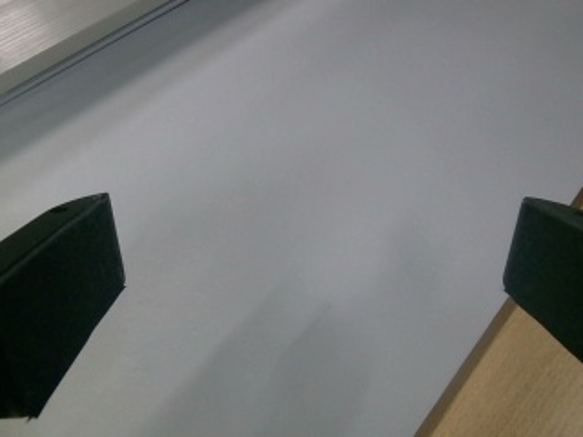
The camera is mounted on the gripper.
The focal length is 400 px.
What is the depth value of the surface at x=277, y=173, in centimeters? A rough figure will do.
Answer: Around 18 centimeters.
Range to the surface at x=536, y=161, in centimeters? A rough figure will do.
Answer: Around 17 centimeters.
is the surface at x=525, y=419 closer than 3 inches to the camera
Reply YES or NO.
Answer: NO.
